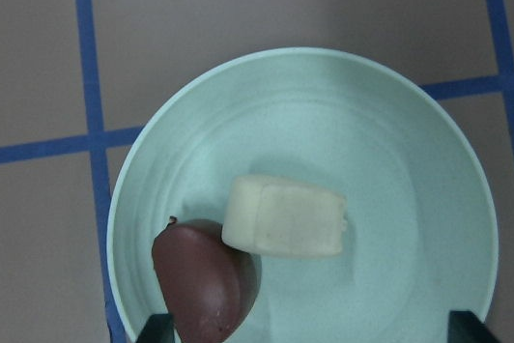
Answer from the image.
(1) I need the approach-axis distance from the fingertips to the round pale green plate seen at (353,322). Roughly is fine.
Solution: Around 8 cm to go.
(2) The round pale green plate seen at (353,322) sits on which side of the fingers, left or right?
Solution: The round pale green plate seen at (353,322)? right.
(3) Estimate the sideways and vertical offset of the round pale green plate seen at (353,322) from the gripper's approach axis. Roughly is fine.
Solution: It's 3 cm right and 4 cm down in the gripper's frame.
